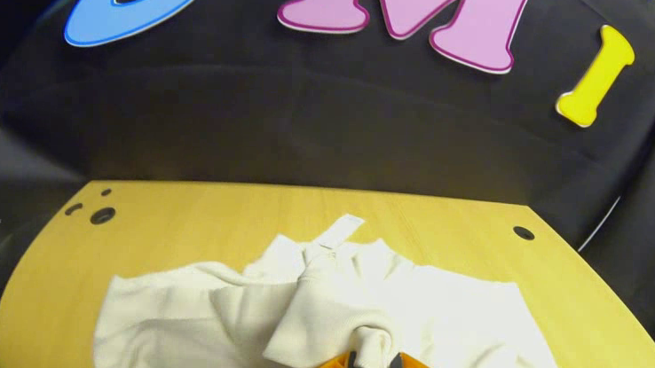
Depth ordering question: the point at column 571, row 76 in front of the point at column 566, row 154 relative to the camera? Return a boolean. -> True
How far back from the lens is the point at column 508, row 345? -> Approx. 19.8 cm.
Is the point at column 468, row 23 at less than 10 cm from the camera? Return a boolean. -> False
